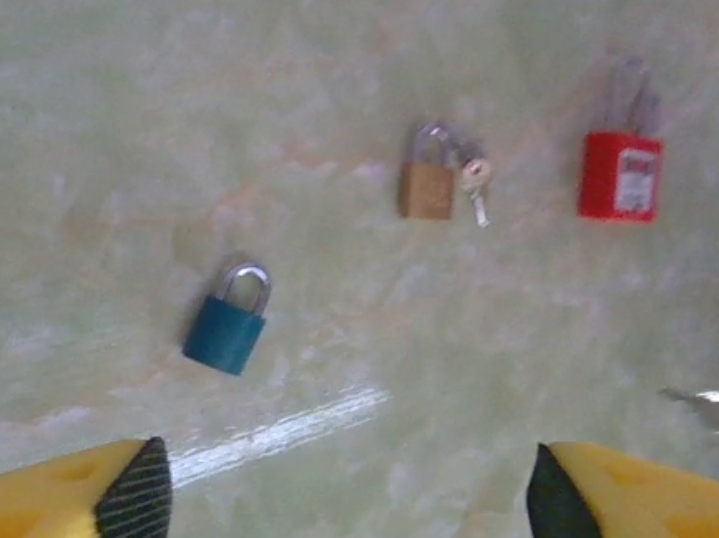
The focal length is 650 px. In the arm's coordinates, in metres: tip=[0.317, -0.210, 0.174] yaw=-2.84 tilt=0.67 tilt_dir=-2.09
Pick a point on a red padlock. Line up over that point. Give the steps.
Red padlock: pixel (621, 150)
Going straight down, the gripper lands at: (128, 282)
Gap right in the picture ≈ 0.239 m
Gap up in the picture ≈ 0.054 m
Picture right, in the arm's axes = (cos(yaw), sin(yaw)) = (cos(-2.84), sin(-2.84)) = (-0.955, -0.297)
Picture up, in the arm's axes = (-sin(yaw), cos(yaw)) = (0.297, -0.955)
Move = gap right · picture right + gap up · picture up = 0.239 · (-0.955, -0.297) + 0.054 · (0.297, -0.955) = (-0.212, -0.123) m
New position = tip + move = (0.317, -0.210) + (-0.212, -0.123) = (0.105, -0.333) m
Length of the move = √((-0.212)² + (-0.123)²) = 0.245 m
Lined up to begin with (within 0.02 m)? 0.245 ≥ 0.02, so no
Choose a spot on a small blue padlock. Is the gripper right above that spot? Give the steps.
Small blue padlock: pixel (223, 336)
Going straight down, the gripper lands at: (128, 282)
Gap right in the picture ≈ 0.031 m
Gap up in the picture ≈ -0.021 m
Picture right, in the arm's axes = (cos(yaw), sin(yaw)) = (cos(-2.84), sin(-2.84)) = (-0.955, -0.297)
Picture up, in the arm's axes = (-sin(yaw), cos(yaw)) = (0.297, -0.955)
Move = gap right · picture right + gap up · picture up = 0.031 · (-0.955, -0.297) + (-0.021) · (0.297, -0.955) = (-0.036, 0.011) m
New position = tip + move = (0.317, -0.210) + (-0.036, 0.011) = (0.281, -0.199) m
Length of the move = √((-0.036)² + 0.011²) = 0.038 m
Lined up (within 0.02 m)? 0.038 ≥ 0.02, so no
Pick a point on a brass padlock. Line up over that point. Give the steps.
Brass padlock: pixel (427, 183)
Going straight down, the gripper lands at: (128, 282)
Gap right in the picture ≈ 0.125 m
Gap up in the picture ≈ 0.035 m
Picture right, in the arm's axes = (cos(yaw), sin(yaw)) = (cos(-2.84), sin(-2.84)) = (-0.955, -0.297)
Picture up, in the arm's axes = (-sin(yaw), cos(yaw)) = (0.297, -0.955)
Move = gap right · picture right + gap up · picture up = 0.125 · (-0.955, -0.297) + 0.035 · (0.297, -0.955) = (-0.109, -0.071) m
New position = tip + move = (0.317, -0.210) + (-0.109, -0.071) = (0.208, -0.281) m
Length of the move = √((-0.109)² + (-0.071)²) = 0.130 m
Lined up to begin with (within 0.02 m)? 0.130 ≥ 0.02, so no
